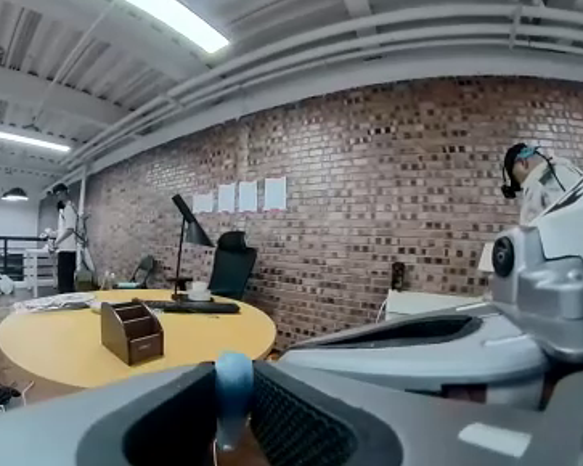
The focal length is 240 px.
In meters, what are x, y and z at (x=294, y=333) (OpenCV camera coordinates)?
(0.051, 0.887, 2.072)

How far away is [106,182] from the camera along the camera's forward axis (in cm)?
362.3

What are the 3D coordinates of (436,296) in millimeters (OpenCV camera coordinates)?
(1014, 418, 1607)

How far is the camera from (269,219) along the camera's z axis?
89.10 inches

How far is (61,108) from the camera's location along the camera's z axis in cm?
202.0

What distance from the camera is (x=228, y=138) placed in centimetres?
252.7

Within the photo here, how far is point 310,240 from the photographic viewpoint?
2.095 meters

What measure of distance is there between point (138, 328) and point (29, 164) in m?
5.800

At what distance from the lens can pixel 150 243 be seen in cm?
296.6

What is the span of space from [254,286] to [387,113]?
1921mm

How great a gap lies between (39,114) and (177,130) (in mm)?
2486

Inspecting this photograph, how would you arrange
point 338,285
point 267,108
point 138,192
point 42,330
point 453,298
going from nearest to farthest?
1. point 42,330
2. point 453,298
3. point 338,285
4. point 267,108
5. point 138,192

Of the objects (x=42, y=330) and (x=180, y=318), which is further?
(x=180, y=318)

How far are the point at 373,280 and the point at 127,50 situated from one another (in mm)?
2827

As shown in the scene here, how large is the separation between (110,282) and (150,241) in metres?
1.313

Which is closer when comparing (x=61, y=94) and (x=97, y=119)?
(x=61, y=94)

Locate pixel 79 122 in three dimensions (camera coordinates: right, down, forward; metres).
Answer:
(-3.455, -1.988, 2.934)

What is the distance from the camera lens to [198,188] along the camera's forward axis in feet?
8.728

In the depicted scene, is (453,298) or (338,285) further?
(338,285)

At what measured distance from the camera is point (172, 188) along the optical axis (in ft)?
9.351

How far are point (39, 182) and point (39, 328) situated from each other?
553.7 centimetres

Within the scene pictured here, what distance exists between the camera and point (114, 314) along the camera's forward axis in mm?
456

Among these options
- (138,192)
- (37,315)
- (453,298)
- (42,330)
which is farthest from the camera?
(138,192)
